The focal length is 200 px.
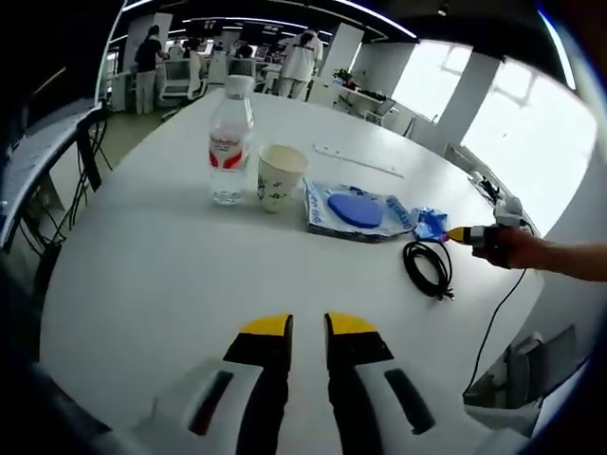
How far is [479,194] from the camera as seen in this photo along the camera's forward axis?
933 millimetres

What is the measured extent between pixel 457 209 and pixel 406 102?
372.3cm

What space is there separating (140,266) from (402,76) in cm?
486.8

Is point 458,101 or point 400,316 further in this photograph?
point 458,101

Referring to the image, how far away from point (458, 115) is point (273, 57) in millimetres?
2848

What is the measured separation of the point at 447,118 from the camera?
2179 millimetres

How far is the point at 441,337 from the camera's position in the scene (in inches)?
8.51

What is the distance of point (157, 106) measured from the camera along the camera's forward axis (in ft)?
6.25

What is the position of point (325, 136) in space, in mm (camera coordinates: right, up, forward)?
(50, 275, 574)

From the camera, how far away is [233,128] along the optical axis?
19.3 centimetres

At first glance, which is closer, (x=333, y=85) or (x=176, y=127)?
(x=176, y=127)

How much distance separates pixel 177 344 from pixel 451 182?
1.10 m

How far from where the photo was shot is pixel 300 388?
145 millimetres

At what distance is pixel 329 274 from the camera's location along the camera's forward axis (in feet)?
0.81

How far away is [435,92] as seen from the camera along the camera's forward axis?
2.37m

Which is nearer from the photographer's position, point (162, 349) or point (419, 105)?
point (162, 349)

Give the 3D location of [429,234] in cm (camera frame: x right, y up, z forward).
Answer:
(25.7, -1.8, 37.4)

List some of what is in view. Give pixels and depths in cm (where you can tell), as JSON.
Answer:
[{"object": "paper cup", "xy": [282, 175], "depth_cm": 23.5}, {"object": "chair", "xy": [176, 87], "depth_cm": 155.0}, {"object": "clear water bottle", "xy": [230, 142]}, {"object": "white table", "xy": [161, 275], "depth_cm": 17.4}, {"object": "blue-and-white pouch", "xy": [356, 209], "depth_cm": 33.5}, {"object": "black coiled cable", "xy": [429, 265]}]
